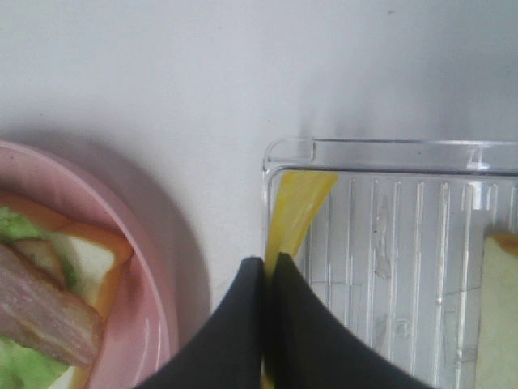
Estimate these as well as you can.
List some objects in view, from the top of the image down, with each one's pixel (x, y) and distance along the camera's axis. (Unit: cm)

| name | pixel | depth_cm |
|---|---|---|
| clear plastic tray | [394, 250] | 20.8 |
| sandwich | [60, 275] | 20.4 |
| pink bowl | [141, 334] | 23.1 |

